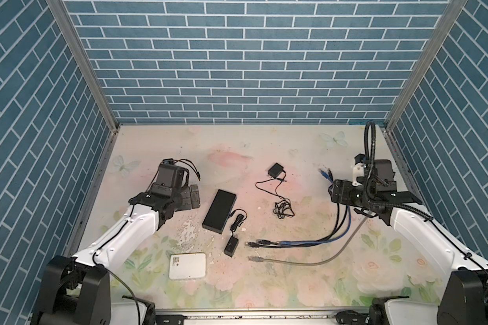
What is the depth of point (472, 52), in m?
0.841
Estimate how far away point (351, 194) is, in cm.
78.9
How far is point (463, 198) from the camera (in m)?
0.871
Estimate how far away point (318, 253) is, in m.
0.892
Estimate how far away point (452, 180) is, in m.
0.915
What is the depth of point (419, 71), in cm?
105.3
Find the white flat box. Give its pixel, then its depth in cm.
(181, 265), 84.4 cm
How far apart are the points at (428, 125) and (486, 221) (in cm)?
37.1
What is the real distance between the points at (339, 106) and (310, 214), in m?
0.496
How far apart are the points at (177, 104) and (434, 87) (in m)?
0.954
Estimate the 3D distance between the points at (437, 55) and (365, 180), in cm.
61.3
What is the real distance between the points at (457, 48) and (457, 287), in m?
0.787
